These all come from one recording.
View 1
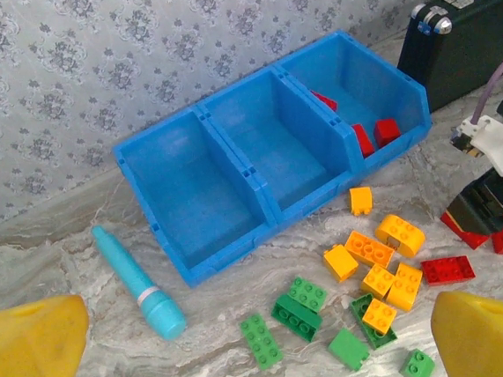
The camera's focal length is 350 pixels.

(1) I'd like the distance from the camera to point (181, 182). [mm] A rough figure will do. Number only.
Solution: 623
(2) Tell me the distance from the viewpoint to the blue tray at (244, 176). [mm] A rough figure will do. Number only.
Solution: 485
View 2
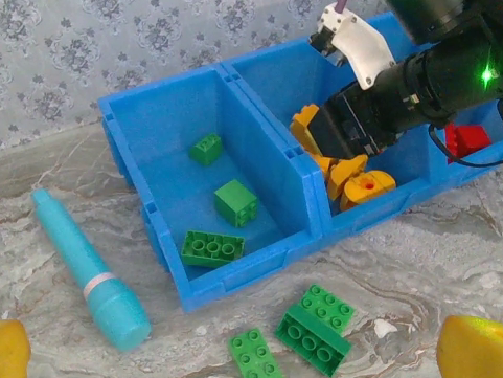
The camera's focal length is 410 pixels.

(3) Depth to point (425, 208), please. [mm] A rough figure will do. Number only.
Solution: 506
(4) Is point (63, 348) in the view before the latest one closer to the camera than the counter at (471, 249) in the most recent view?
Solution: yes
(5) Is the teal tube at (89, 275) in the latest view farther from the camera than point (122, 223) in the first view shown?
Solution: no
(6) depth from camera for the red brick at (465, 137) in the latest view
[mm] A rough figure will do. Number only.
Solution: 534
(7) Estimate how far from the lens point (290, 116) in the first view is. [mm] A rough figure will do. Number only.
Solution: 616
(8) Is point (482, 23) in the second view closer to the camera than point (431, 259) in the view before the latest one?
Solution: yes
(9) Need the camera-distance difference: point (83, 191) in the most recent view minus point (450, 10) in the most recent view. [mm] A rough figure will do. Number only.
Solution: 232
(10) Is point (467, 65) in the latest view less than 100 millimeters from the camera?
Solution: no
